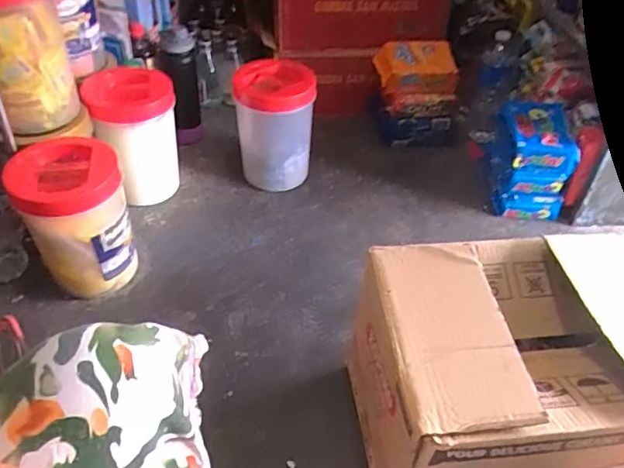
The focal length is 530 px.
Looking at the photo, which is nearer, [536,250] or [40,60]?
[536,250]

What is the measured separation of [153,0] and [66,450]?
106.1 cm

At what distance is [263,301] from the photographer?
0.933 meters

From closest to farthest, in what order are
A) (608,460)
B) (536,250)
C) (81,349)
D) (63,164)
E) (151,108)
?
(81,349), (608,460), (536,250), (63,164), (151,108)

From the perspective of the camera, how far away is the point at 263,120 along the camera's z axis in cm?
100.3

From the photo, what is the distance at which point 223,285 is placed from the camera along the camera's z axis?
964mm

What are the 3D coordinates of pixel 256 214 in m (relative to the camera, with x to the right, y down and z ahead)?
(-0.114, -0.041, 1.096)

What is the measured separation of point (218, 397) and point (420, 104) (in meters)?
0.777

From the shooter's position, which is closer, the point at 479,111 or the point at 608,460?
the point at 608,460

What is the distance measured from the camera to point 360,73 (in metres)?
1.236

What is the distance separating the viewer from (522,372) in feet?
1.734

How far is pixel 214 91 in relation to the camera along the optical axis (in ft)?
4.374

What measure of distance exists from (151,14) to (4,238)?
59.9cm

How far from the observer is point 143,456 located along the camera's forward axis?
1.000ft

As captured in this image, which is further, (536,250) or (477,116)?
(477,116)

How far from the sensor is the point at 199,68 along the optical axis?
1.265 m

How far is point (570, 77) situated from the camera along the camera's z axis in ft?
3.528

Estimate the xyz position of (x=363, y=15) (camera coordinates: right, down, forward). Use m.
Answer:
(0.112, -0.479, 1.158)

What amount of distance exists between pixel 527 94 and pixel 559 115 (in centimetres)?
19.7

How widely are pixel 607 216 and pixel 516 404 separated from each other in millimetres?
721

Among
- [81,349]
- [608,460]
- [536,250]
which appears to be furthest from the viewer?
[536,250]

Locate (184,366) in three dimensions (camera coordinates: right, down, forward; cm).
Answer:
(-9.3, 9.7, 38.6)

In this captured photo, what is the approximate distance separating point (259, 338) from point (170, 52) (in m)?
0.619
